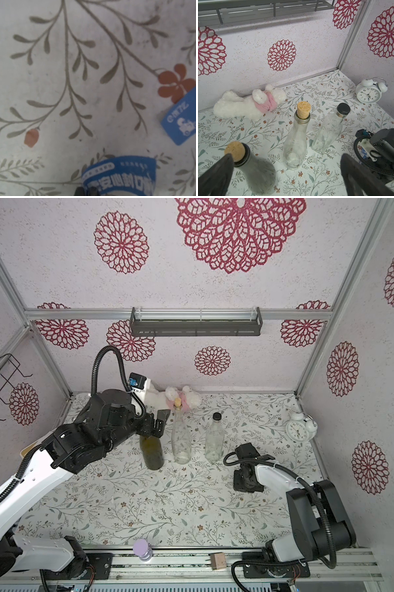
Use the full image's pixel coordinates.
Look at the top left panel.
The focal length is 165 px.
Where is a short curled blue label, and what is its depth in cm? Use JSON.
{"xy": [123, 179], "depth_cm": 9.6}
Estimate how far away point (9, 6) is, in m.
0.076
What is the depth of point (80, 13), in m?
0.076
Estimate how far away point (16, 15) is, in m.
0.077
